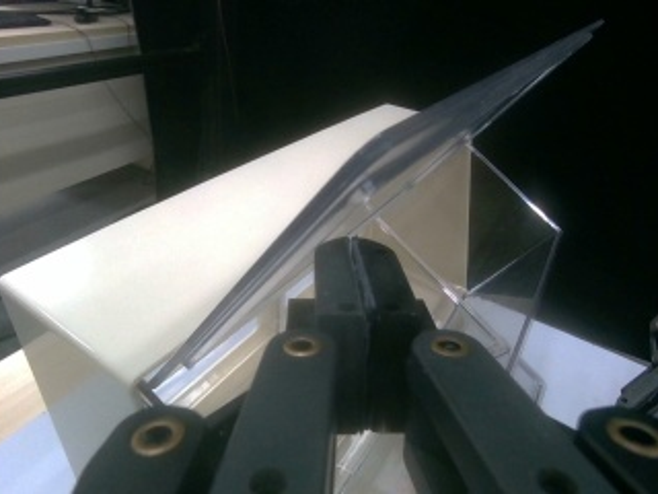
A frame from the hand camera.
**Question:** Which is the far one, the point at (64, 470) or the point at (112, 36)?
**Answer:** The point at (112, 36).

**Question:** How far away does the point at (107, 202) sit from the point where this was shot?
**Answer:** Around 1896 mm.

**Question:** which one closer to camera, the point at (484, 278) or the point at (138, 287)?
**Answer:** The point at (138, 287).

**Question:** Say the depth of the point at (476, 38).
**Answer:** Around 775 mm.

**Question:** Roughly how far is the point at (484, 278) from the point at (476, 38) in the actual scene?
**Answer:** Around 607 mm.

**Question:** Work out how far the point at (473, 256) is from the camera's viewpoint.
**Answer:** Around 329 mm.

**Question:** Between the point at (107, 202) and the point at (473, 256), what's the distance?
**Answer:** Around 1908 mm.

